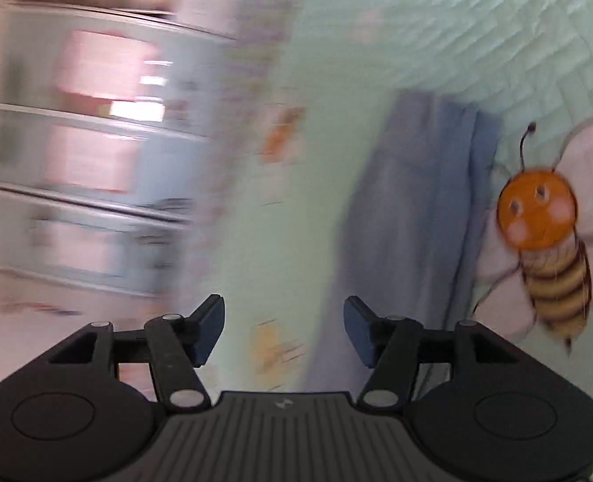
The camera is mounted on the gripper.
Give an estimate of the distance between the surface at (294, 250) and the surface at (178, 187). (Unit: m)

My estimate is 2.120 metres.

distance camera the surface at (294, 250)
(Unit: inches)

It's 15.4 inches away.

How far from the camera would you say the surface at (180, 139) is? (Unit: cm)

It's about 211.5 centimetres away.

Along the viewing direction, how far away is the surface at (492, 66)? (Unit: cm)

It's roughly 16.2 centimetres from the lens.

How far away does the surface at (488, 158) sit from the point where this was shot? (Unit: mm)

Approximately 168 millimetres.

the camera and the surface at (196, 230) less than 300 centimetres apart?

Yes

